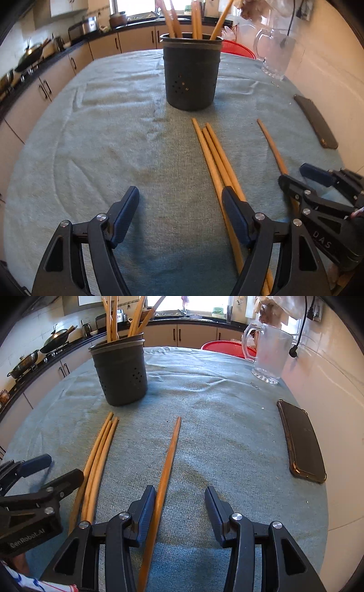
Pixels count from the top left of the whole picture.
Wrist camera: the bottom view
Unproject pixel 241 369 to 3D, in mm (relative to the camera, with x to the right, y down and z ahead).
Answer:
(158, -213, 283)

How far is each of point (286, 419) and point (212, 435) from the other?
0.465ft

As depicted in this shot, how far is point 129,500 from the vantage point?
12.0cm

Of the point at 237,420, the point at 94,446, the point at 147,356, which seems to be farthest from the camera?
the point at 147,356

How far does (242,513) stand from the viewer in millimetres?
113

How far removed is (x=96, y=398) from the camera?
211 millimetres

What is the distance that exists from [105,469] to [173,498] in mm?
80

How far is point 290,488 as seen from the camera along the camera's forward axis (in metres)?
0.123

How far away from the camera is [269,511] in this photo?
112mm

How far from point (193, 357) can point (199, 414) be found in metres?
0.238

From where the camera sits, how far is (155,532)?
0.339 feet

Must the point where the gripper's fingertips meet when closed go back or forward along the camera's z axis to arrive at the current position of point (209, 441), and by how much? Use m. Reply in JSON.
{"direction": "forward", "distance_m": 0.028}

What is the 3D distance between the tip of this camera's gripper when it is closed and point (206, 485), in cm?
2.5

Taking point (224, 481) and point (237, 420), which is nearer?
point (224, 481)

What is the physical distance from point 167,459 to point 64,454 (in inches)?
5.84

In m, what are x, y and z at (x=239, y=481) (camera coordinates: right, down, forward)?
(0.060, 0.028, 0.131)

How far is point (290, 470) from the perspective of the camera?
135mm

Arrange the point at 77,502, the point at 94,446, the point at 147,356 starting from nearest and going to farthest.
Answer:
1. the point at 77,502
2. the point at 94,446
3. the point at 147,356

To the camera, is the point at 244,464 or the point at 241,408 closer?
the point at 244,464

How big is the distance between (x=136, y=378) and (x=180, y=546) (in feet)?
0.684

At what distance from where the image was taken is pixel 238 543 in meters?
0.052

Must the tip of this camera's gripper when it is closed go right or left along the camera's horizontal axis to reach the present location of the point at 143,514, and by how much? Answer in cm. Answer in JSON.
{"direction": "left", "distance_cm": 2.4}

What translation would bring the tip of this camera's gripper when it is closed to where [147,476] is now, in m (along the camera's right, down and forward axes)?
(-0.033, -0.014, 0.005)

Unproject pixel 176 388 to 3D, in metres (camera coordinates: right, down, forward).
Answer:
(-0.006, -0.107, 0.216)

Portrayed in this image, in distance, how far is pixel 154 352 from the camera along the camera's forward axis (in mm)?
340

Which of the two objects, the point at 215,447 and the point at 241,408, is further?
the point at 241,408

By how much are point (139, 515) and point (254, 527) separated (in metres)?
0.071
